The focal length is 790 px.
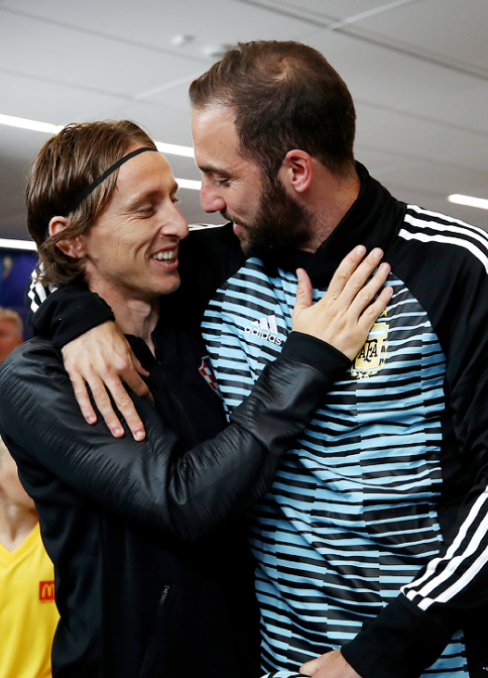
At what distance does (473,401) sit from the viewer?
1.28 m

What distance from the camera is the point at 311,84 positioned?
1.51 m

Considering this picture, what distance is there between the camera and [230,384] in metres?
1.55

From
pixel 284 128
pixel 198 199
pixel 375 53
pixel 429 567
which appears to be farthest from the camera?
pixel 198 199

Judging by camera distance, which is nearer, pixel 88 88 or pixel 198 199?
pixel 88 88

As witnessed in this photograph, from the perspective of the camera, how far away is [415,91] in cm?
482

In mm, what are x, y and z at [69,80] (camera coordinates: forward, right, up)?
(4532, -1006, 1488)

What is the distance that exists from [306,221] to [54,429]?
2.02 feet

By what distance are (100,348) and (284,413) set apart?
37 cm

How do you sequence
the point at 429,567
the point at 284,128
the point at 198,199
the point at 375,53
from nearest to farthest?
the point at 429,567 → the point at 284,128 → the point at 375,53 → the point at 198,199

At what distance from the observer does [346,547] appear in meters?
1.39

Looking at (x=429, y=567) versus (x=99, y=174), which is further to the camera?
(x=99, y=174)

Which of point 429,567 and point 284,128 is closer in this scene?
point 429,567

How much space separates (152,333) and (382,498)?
0.60 metres

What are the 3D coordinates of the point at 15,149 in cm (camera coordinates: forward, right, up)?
(578, -168, 139)

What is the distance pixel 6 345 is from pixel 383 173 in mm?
3807

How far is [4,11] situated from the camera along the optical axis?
363cm

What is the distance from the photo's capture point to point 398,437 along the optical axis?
4.44 ft

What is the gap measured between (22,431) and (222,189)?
1.96ft

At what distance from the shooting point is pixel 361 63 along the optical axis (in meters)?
4.39

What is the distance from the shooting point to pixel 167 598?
1411mm

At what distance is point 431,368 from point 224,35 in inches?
123

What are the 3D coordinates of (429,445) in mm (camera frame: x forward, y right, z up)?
(1350, 318, -183)
